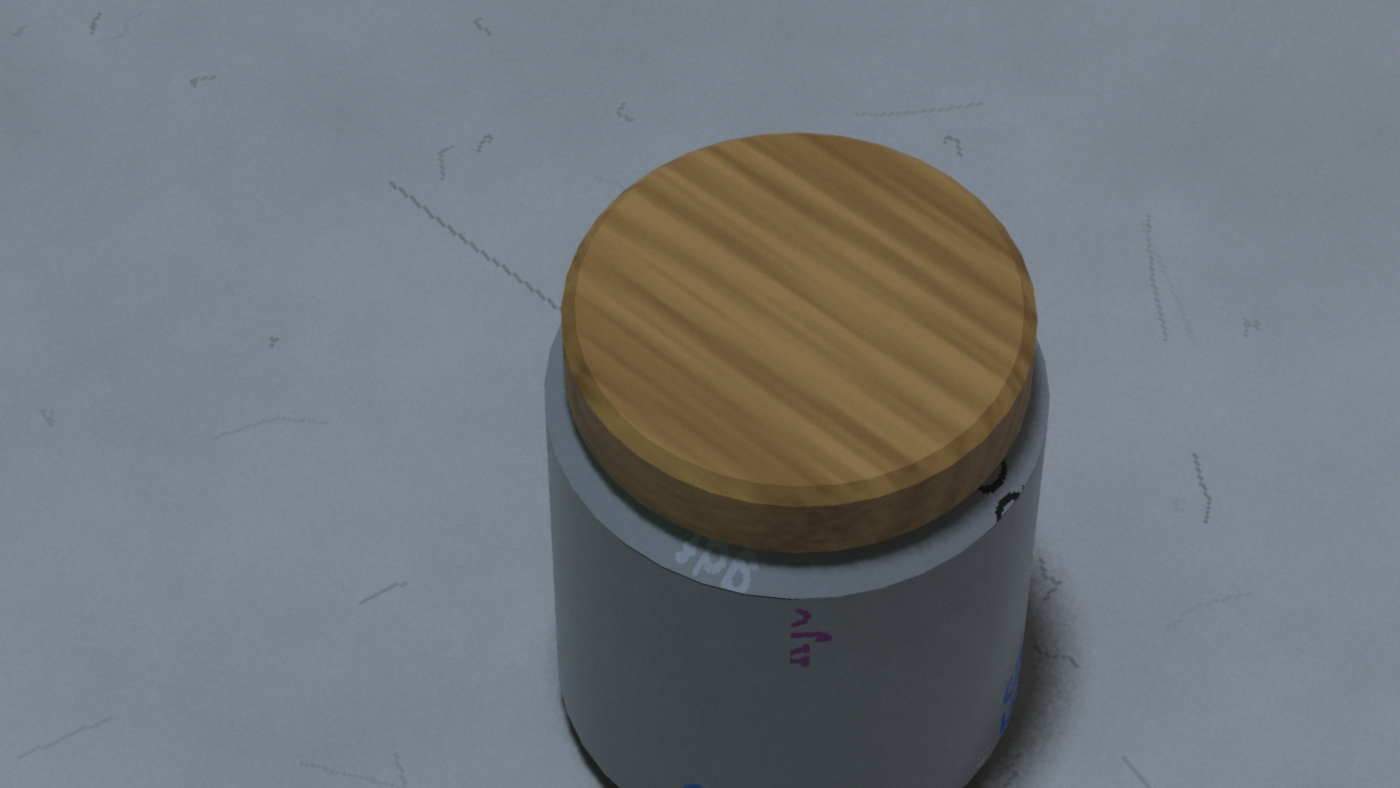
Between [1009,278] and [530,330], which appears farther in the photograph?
[530,330]

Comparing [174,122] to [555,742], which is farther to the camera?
[174,122]

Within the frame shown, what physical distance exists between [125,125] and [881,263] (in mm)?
192

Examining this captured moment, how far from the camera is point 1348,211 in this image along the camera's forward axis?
715 millimetres

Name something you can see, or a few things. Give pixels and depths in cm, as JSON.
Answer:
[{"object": "jar", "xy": [794, 471], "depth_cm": 56.4}]

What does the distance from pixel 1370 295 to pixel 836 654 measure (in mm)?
160

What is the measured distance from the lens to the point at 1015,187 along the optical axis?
71.8 cm

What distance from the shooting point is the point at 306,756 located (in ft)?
2.12

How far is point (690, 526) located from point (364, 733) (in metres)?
0.10

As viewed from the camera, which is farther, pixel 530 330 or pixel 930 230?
pixel 530 330

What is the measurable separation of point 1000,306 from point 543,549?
4.70 inches

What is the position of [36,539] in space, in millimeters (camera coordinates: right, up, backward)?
(-109, -24, -673)

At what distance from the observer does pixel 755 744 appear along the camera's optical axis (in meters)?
0.61

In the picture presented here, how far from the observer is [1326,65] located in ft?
2.41

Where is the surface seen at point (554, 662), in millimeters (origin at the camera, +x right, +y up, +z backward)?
(-23, -43, -658)

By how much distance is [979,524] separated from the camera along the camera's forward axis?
1.907ft

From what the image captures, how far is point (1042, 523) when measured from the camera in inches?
26.56

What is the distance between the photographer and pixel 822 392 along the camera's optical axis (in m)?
0.57
